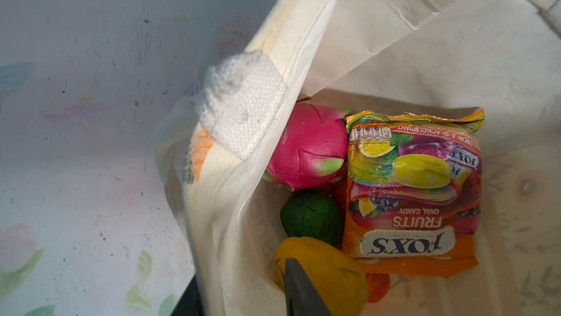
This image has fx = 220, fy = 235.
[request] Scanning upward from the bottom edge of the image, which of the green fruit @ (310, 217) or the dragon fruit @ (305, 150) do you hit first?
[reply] the green fruit
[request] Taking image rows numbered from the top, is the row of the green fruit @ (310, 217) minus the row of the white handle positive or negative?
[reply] positive
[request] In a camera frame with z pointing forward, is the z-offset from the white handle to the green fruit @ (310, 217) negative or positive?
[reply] positive
